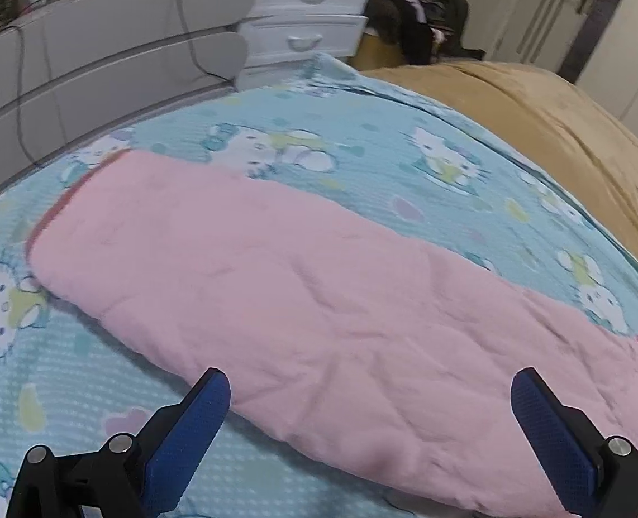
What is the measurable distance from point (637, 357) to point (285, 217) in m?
0.341

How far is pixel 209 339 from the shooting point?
16.8cm

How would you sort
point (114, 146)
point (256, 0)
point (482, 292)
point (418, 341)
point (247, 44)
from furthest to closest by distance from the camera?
point (247, 44), point (256, 0), point (114, 146), point (482, 292), point (418, 341)

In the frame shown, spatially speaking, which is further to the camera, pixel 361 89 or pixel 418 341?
pixel 361 89

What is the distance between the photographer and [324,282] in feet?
0.671

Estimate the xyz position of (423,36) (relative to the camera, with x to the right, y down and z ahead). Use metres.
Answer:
(0.416, -0.984, 1.226)

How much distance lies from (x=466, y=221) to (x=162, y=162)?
11.19 inches

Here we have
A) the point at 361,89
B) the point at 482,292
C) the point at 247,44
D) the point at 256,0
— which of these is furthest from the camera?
the point at 247,44

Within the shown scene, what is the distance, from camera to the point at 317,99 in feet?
1.367

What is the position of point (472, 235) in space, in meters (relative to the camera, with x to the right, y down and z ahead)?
(0.145, -0.024, 0.305)

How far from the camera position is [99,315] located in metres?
0.172

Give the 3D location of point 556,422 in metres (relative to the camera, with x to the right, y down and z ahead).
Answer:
(0.062, 0.044, 0.068)

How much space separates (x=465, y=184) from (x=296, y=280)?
0.815 feet

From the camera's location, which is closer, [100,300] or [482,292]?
[100,300]

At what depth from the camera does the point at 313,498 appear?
15.6 cm

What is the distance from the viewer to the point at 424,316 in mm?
202

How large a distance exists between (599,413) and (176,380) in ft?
0.962

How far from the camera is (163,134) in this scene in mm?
336

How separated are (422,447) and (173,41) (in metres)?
1.014

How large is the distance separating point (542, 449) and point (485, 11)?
325.1 cm

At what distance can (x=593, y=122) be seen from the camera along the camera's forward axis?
29.98 inches

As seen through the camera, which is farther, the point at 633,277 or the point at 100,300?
the point at 633,277

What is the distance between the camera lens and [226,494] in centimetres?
15.0
